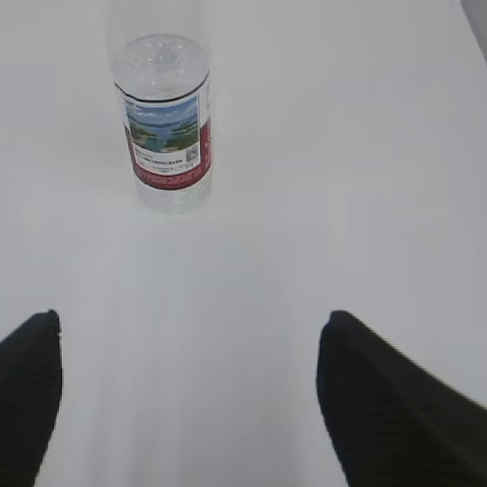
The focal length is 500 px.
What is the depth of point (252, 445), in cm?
30.3
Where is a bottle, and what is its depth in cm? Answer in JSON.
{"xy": [158, 48], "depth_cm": 29.1}
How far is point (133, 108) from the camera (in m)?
0.315
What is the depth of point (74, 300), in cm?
35.9
